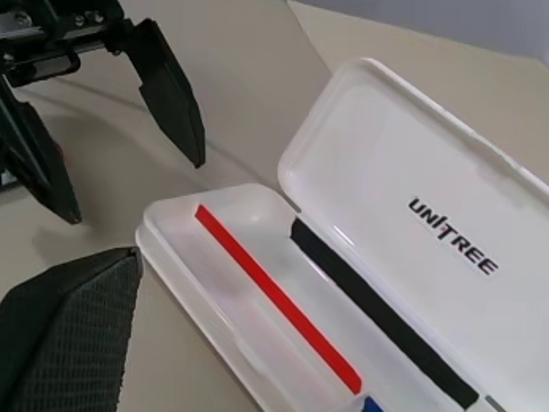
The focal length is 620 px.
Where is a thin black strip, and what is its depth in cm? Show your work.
Location: (343, 273)
Edges: (292, 225), (472, 405)
Size in the image = √((472 - 292)² + (405 - 225)²) = 255 px
Physical size ≈ 13.2 cm
Distance from the camera = focal length × physical size / size in the image = 620 × 13.2 / 255 = 32.1 cm
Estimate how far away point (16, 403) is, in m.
0.06
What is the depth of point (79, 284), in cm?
7.8
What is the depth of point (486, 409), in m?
0.28
